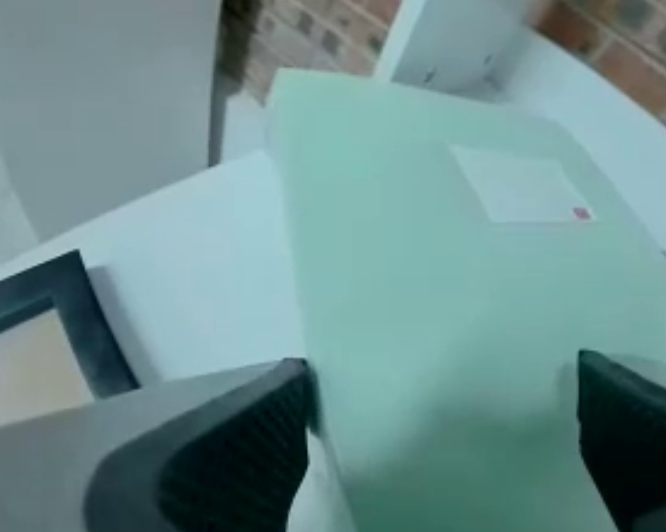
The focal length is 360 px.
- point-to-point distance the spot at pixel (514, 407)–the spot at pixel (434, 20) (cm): 22.5
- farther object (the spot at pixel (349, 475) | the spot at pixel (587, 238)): spot at pixel (587, 238)
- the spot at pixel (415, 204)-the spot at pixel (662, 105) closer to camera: spot at pixel (415, 204)
